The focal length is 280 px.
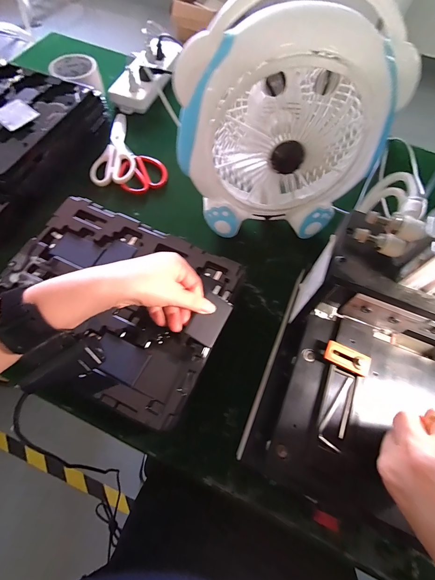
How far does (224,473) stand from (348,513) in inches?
5.59

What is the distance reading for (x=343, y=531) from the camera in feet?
0.98

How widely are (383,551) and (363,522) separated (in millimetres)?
25

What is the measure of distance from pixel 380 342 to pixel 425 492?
0.533 ft

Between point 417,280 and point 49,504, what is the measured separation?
113.6cm

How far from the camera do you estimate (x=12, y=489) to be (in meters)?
0.78

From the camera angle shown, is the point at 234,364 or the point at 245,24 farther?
the point at 234,364

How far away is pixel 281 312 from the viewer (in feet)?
1.30

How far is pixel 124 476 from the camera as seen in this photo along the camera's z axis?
904 millimetres

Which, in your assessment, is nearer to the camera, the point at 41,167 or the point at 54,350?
the point at 54,350

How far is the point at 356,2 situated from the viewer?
24.6 centimetres

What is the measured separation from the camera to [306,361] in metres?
0.28

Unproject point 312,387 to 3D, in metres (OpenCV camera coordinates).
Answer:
(0.090, 0.093, 0.262)

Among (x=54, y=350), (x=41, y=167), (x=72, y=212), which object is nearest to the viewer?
(x=54, y=350)

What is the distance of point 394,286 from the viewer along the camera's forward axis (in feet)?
0.67

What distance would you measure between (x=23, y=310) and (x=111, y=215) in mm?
213

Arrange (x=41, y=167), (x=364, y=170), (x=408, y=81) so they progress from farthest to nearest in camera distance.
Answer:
(x=41, y=167) > (x=364, y=170) > (x=408, y=81)

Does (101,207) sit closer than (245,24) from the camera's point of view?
No

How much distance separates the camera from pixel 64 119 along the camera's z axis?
45.4 cm

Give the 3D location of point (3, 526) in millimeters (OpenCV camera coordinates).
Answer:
(-578, 639, 748)

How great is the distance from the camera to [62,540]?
2.777 ft

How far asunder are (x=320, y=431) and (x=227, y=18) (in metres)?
0.38

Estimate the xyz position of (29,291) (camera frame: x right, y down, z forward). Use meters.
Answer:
(-0.158, 0.001, 0.233)
